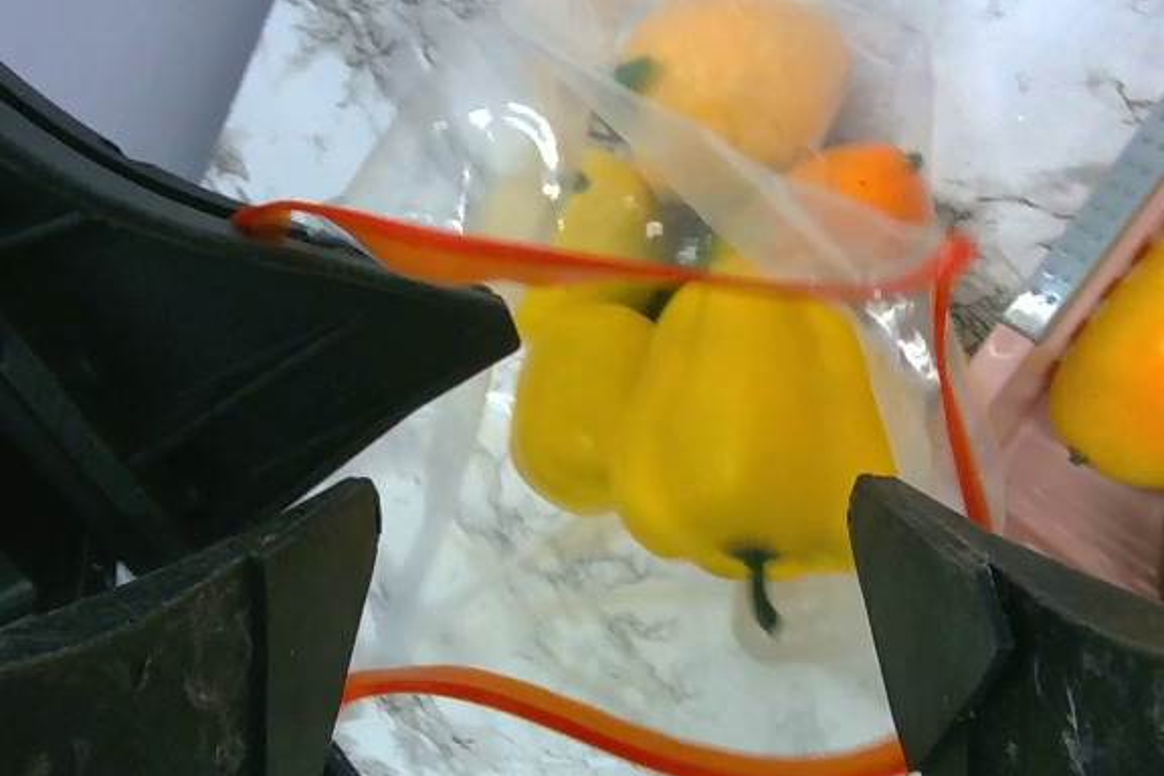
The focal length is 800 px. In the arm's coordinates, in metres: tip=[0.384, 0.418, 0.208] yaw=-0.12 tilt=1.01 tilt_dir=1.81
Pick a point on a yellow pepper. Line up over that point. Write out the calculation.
Yellow pepper: at (752, 433)
Where the gripper would land: (708, 475)
Offset right in the picture ≈ 0.009 m
Offset up in the picture ≈ 0.010 m
Picture right, in the arm's axes = (cos(yaw), sin(yaw)) = (cos(-0.12), sin(-0.12)) = (0.993, -0.120)
Picture up, in the arm's axes = (-sin(yaw), cos(yaw)) = (0.120, 0.993)
Move = offset right * picture right + offset up * picture up = 0.009 * (0.993, -0.120) + 0.010 * (0.120, 0.993) = (0.010, 0.009) m
Goal = tip + move = (0.384, 0.418) + (0.010, 0.009) = (0.394, 0.427) m
Distance to move = sqrt(0.010^2 + 0.009^2) = 0.013 m
Lined up before the move (within 0.02 m)? 0.013 < 0.02, so yes
